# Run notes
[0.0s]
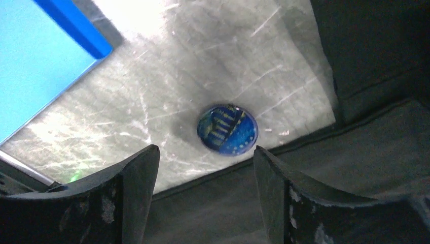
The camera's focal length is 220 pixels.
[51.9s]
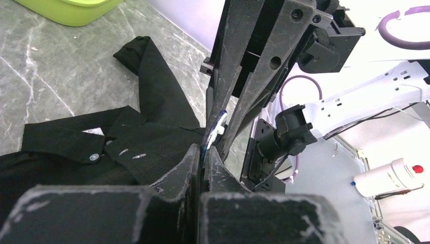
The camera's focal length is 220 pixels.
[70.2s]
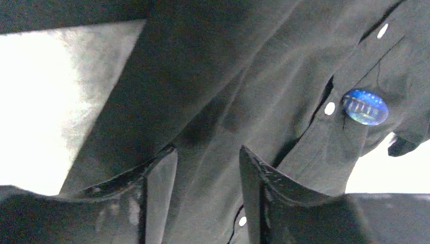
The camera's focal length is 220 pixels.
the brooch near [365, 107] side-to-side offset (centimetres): right: 14.6
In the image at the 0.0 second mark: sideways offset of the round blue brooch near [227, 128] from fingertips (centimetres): right: 1.5
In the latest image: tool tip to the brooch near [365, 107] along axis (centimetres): 6.0
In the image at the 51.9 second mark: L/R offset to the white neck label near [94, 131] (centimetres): left: 18.7
